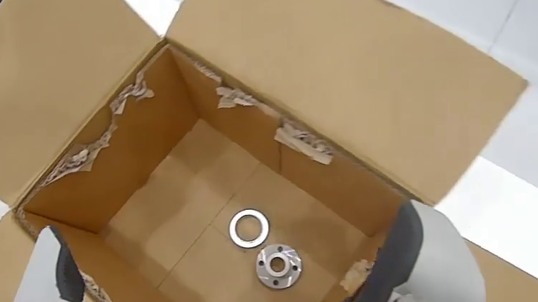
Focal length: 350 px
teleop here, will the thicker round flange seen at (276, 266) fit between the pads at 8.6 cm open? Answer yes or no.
Yes.
